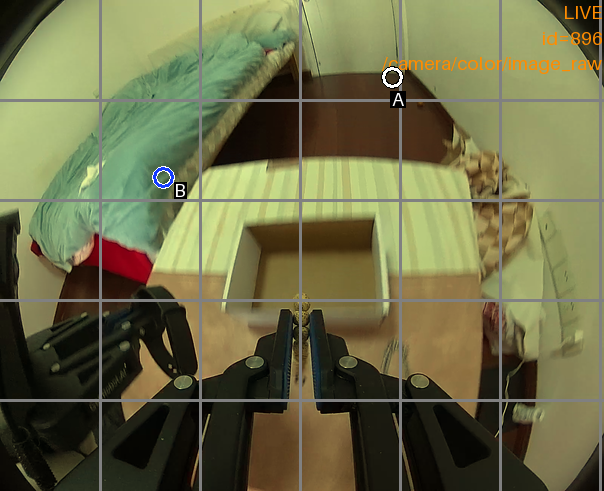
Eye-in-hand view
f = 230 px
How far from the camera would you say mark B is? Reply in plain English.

45.9 centimeters, roughly.

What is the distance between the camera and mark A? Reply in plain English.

It's roughly 157.5 centimeters from the lens.

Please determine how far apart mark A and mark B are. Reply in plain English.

I'd say 221.4 centimeters.

